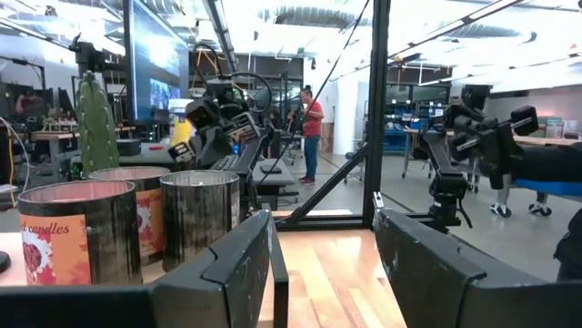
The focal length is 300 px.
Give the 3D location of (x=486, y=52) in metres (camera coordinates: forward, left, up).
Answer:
(5.280, -3.511, 2.072)

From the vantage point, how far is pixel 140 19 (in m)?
1.032

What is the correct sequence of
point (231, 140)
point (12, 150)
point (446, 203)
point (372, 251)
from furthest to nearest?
1. point (12, 150)
2. point (446, 203)
3. point (372, 251)
4. point (231, 140)

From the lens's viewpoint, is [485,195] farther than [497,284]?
Yes

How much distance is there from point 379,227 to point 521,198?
218.09 inches

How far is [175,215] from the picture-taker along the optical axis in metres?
0.260

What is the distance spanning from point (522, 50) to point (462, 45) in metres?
0.974

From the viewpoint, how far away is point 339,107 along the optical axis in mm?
5868

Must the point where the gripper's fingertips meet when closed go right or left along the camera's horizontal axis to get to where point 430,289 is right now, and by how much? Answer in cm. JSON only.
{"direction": "right", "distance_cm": 2.3}

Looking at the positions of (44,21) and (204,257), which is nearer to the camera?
(204,257)

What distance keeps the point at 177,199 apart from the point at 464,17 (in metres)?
4.953

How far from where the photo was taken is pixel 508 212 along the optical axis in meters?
3.605

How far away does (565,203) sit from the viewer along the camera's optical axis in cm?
419.2

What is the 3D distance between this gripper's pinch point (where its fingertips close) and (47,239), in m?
0.196

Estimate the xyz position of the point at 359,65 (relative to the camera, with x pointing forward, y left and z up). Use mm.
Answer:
(5539, -1251, 1915)

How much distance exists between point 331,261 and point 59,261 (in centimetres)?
50.6

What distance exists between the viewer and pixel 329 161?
18.543 ft

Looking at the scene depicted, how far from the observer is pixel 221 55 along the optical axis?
5295 millimetres

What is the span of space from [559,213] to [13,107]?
726.1 cm

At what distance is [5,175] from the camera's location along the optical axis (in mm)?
3692

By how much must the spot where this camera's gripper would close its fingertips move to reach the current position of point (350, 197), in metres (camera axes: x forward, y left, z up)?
(3.698, -0.729, -0.373)

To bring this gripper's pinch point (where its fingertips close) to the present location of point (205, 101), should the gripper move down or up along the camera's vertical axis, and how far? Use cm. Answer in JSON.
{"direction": "up", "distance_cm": 14.4}

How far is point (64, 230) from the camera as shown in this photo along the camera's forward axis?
196 mm

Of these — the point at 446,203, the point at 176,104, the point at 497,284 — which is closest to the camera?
the point at 497,284

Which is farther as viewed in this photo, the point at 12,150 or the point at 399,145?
the point at 399,145

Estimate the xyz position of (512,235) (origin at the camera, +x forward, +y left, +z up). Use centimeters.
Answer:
(299.1, -225.1, -70.4)

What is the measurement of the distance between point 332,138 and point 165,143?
16.052 ft
